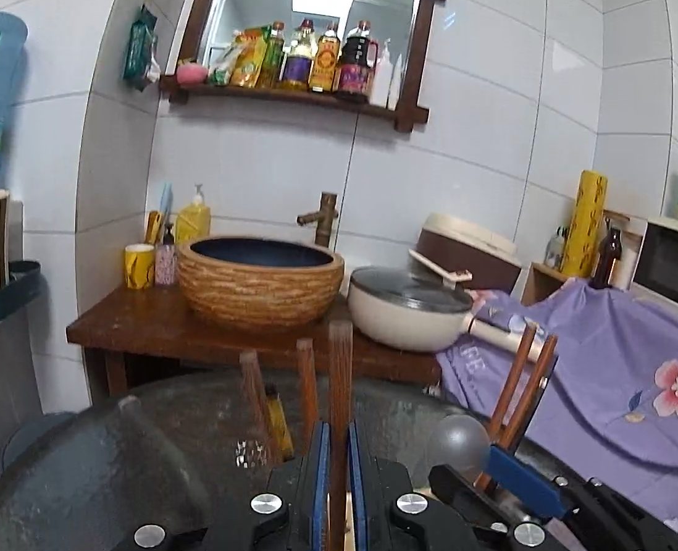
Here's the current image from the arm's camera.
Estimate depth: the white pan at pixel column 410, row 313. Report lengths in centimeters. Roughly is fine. ~72 centimeters.
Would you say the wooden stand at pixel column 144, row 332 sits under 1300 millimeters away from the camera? Yes.
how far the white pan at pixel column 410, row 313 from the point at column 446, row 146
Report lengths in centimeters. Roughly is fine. ~63 centimeters.
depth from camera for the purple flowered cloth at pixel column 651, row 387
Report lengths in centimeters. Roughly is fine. ~60 centimeters.
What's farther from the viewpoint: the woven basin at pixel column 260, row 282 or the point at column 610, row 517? The woven basin at pixel column 260, row 282.
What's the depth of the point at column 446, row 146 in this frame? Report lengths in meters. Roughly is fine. ~1.09 meters.
